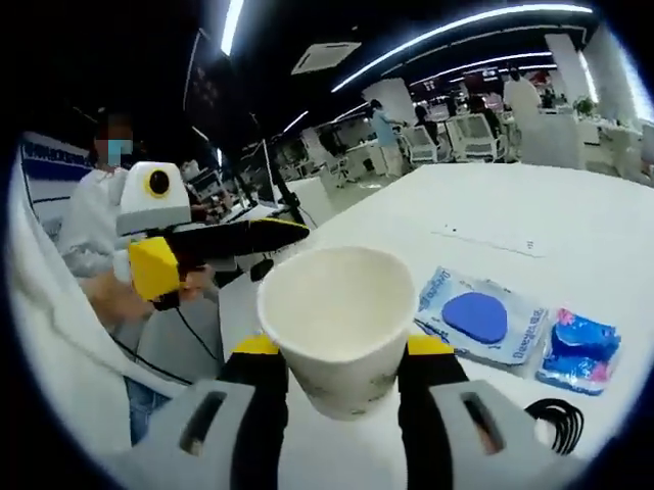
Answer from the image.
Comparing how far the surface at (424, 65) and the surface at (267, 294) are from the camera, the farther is the surface at (424, 65).
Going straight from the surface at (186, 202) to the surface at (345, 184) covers 4.90 metres.
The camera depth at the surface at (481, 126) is 1.81 metres.
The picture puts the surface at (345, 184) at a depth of 4.89 metres.
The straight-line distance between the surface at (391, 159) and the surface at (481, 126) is 1.91 metres.
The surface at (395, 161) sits 3.58 metres from the camera.
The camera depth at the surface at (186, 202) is 0.16 metres.
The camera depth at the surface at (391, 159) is 3.59 metres.
